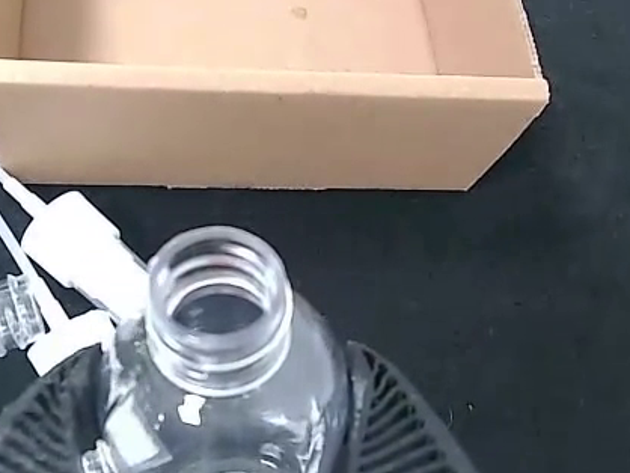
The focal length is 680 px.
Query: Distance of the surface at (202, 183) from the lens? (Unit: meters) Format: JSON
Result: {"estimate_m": 0.207}
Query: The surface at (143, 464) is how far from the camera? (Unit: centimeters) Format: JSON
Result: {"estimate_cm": 11.0}
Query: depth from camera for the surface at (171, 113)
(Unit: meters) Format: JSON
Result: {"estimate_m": 0.172}
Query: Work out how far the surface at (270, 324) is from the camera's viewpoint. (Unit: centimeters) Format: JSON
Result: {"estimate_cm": 10.1}
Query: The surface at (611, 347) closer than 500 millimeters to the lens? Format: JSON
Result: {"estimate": true}
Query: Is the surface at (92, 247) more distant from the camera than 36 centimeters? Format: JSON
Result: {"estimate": false}
